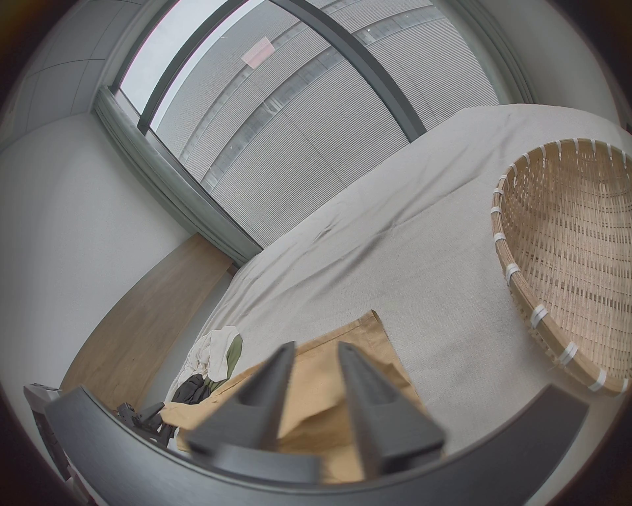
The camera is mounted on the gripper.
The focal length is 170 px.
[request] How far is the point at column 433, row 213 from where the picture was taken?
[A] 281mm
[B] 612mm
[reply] [A] 281mm
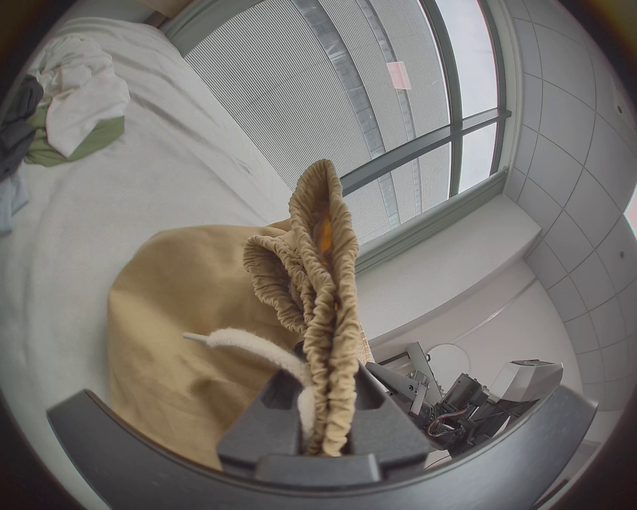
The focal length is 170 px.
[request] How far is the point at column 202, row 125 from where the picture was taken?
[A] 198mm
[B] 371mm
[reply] [B] 371mm
